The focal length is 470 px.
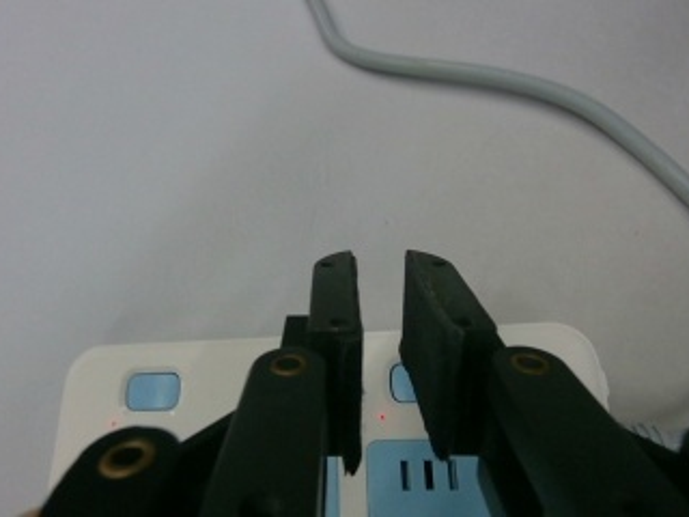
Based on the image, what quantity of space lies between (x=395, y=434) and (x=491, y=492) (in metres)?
0.065

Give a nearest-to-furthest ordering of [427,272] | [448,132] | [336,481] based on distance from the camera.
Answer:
[427,272] → [336,481] → [448,132]

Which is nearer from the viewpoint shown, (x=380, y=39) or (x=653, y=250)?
(x=653, y=250)

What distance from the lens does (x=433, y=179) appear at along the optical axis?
19.0 centimetres

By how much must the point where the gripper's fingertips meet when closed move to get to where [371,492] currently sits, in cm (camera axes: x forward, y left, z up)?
(1.7, 0.2, -5.8)

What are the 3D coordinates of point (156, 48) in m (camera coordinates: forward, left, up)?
(0.238, 0.097, 0.108)

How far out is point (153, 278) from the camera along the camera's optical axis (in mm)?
195

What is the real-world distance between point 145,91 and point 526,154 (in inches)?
7.12

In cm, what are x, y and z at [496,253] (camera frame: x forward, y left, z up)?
(17.7, -5.7, 0.2)

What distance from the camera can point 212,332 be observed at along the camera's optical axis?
183 millimetres

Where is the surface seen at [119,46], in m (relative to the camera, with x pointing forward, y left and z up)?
(0.242, 0.118, 0.111)

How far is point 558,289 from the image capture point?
169mm

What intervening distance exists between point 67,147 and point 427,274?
8.15 inches

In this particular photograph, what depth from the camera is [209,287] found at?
190 mm

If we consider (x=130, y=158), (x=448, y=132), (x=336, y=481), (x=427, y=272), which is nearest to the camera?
(x=427, y=272)

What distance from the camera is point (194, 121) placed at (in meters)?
0.218

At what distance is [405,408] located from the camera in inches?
5.38

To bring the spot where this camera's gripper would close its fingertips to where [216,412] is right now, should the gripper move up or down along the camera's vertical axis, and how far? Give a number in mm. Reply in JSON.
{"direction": "down", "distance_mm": 40}

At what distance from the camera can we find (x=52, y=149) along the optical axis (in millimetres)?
226

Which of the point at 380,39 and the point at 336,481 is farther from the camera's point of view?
the point at 380,39

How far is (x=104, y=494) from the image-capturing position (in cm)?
5.2

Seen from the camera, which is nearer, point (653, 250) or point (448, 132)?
point (653, 250)

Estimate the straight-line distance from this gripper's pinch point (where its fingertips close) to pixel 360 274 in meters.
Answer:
0.068

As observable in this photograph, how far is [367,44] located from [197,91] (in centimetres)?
8.4

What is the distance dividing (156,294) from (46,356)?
0.170 ft

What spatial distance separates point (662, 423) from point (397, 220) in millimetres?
113

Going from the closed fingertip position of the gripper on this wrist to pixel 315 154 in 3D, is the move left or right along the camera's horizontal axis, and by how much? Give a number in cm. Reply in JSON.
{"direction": "left", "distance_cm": 2.2}
